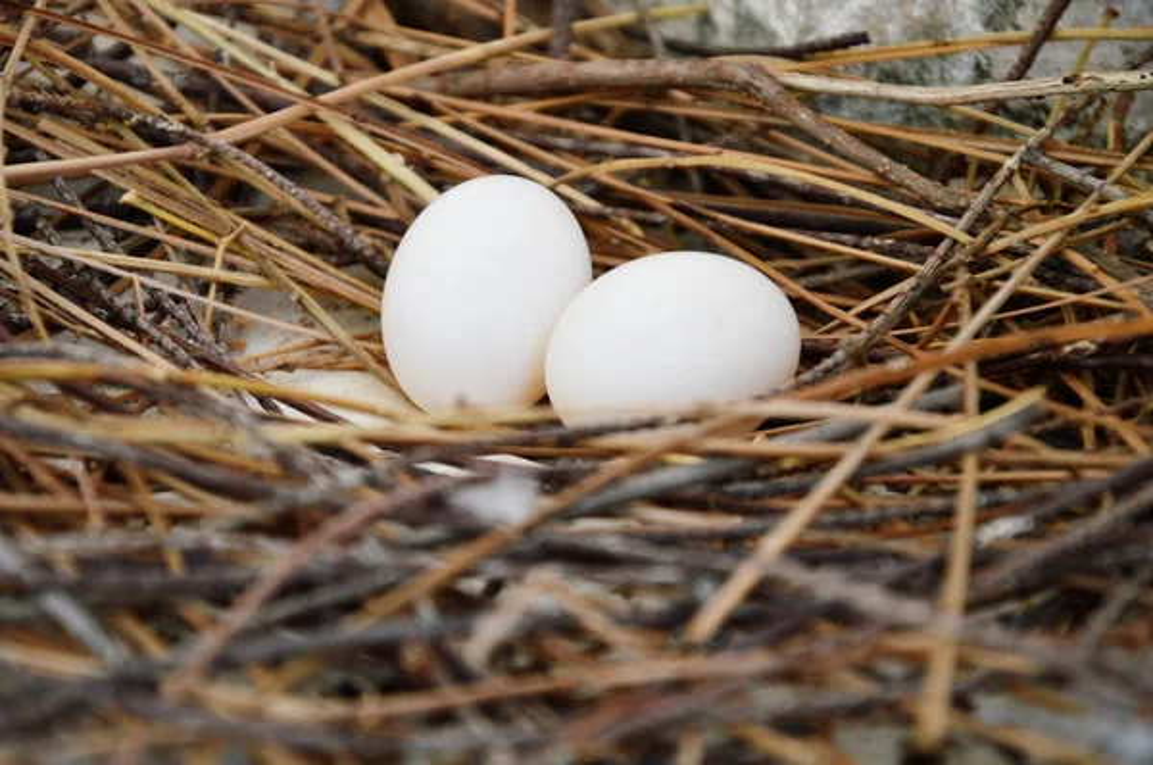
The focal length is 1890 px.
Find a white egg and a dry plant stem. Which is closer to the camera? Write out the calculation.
White egg: at (671, 339), depth ≈ 27.7 cm
Dry plant stem: at (700, 79), depth ≈ 31.9 cm
Comparison: 27.7 < 31.9
Answer: white egg
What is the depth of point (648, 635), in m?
0.236
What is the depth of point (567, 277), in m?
0.296
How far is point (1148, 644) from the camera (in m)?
0.227
